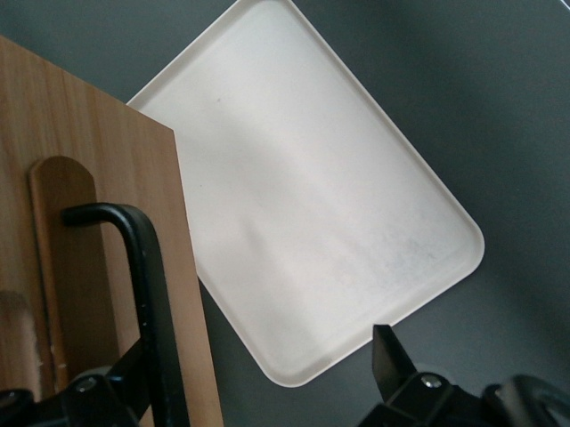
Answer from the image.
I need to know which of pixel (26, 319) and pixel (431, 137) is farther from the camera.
pixel (431, 137)
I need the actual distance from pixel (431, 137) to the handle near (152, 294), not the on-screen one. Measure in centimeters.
31.7
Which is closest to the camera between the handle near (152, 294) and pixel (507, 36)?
handle near (152, 294)
